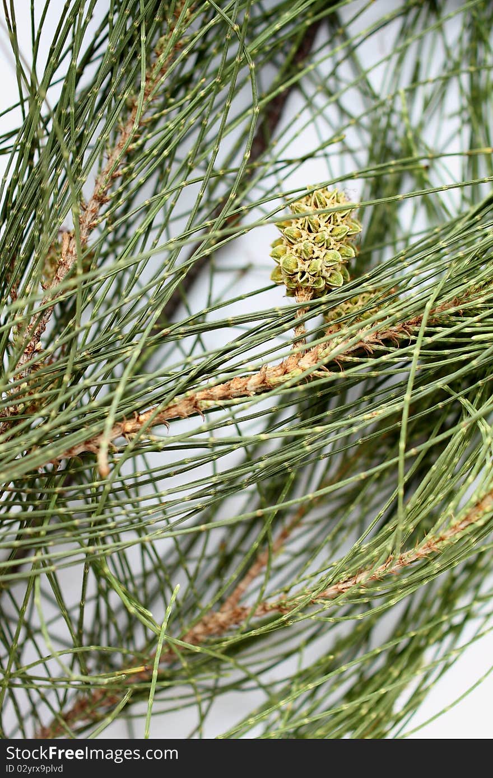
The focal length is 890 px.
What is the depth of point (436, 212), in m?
0.18
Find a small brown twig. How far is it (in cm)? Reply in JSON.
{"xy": [251, 384], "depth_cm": 13.6}
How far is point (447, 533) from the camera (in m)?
0.14
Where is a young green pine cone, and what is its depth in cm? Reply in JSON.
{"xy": [315, 245], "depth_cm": 14.1}
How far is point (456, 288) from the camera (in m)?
0.14
